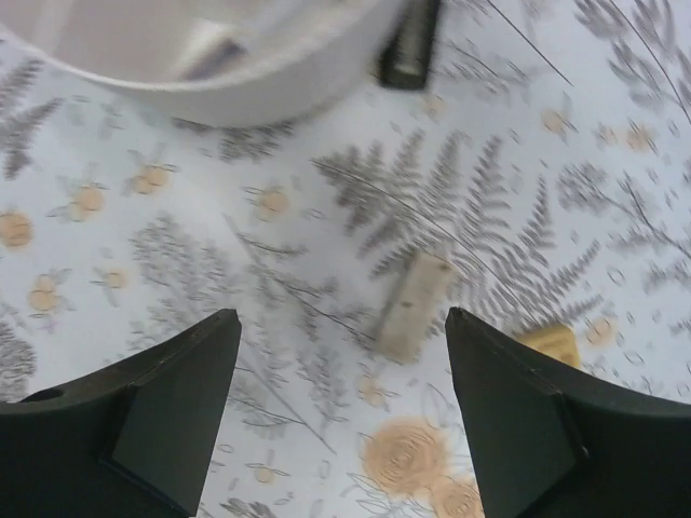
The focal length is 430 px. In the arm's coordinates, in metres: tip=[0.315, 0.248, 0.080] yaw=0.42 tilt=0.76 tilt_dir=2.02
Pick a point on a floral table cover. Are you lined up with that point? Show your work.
Floral table cover: pixel (536, 169)
Where the gripper would land if lowered vertically: (347, 286)
Error right in the image ≈ 0.091 m
Error up in the image ≈ 0.058 m
Image right, in the arm's axes = (cos(yaw), sin(yaw)) = (cos(0.42), sin(0.42)) = (0.913, 0.408)
Image up, in the arm's axes = (-sin(yaw), cos(yaw)) = (-0.408, 0.913)
Move = error right × image right + error up × image up = 0.091 × (0.913, 0.408) + 0.058 × (-0.408, 0.913) = (0.059, 0.090) m
New position = tip + move = (0.315, 0.248) + (0.059, 0.090) = (0.374, 0.338) m
Distance to move = √(0.059² + 0.090²) = 0.108 m
Lined up (within 0.02 m)? 0.108 ≥ 0.02, so no
